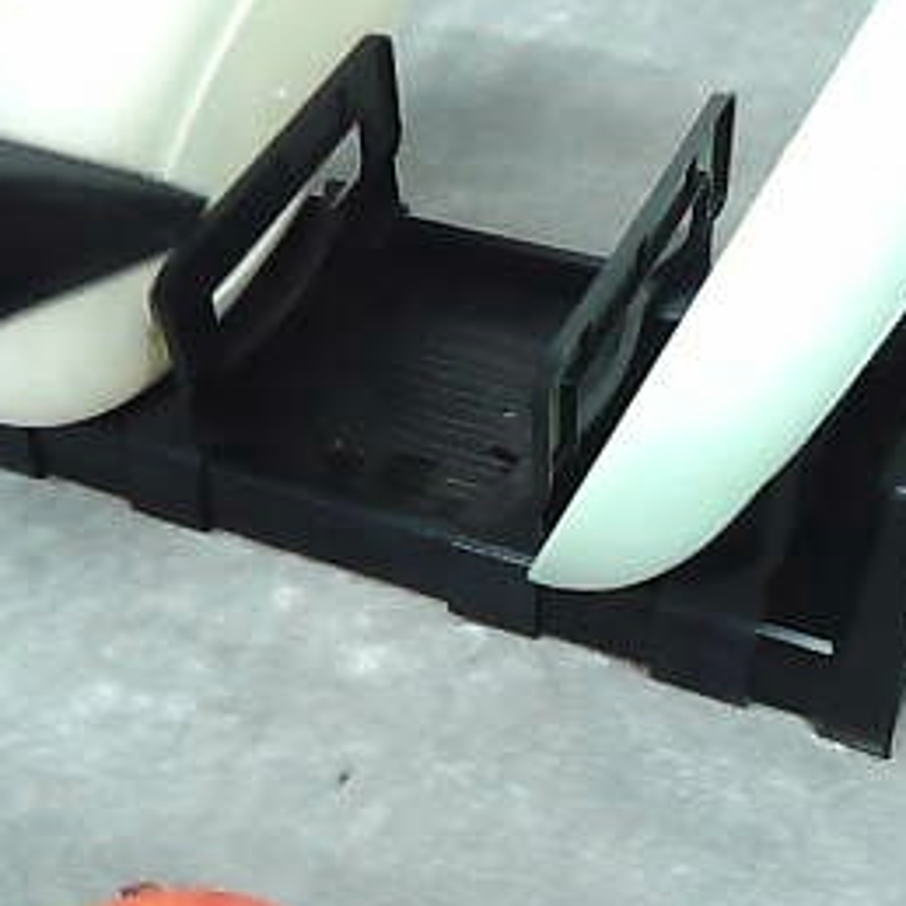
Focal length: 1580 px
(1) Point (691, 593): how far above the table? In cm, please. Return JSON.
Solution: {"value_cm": 2.5}
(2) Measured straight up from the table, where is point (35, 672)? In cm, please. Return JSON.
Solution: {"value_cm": 0.0}
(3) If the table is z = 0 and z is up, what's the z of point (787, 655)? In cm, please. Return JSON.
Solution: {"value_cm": 1.8}
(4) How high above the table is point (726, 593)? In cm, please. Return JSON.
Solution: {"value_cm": 2.6}
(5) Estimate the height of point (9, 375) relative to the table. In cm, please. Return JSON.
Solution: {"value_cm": 7.3}
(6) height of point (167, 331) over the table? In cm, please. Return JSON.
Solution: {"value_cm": 6.4}
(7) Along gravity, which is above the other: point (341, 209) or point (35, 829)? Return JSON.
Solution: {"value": "point (341, 209)"}
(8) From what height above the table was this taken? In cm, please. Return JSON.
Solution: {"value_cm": 29.0}
